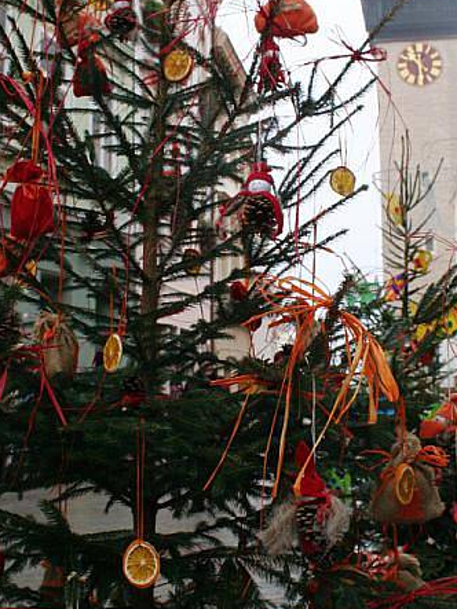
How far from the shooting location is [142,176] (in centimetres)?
285

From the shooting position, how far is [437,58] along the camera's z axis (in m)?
64.8

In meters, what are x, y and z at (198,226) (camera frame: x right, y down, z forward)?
(-0.10, -0.27, 3.26)

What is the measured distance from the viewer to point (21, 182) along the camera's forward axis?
2.50 metres

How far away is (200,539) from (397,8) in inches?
68.0

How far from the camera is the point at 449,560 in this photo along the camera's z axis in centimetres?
692

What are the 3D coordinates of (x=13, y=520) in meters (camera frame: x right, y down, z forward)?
(-0.55, 0.55, 2.49)

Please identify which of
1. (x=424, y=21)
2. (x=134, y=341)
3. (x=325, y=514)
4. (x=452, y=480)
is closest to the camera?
(x=325, y=514)

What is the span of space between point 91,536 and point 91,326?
0.67m

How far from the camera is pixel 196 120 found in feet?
10.3

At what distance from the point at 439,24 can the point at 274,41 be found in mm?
67363

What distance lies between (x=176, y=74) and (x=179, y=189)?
35 cm

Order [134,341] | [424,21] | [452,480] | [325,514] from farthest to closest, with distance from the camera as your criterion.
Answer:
[424,21]
[452,480]
[134,341]
[325,514]

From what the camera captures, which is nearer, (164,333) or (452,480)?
(164,333)

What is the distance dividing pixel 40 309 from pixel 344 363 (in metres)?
0.99

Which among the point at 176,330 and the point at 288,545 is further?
the point at 176,330

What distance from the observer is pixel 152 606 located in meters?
2.83

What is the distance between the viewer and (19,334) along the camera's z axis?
2.51 m

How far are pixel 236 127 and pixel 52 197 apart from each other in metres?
0.68

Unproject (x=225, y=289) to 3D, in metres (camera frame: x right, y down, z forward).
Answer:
(-0.01, -0.05, 2.97)

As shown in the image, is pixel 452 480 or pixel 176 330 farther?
pixel 452 480

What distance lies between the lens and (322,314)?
2764 mm

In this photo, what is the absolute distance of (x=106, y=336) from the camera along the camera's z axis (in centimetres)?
292
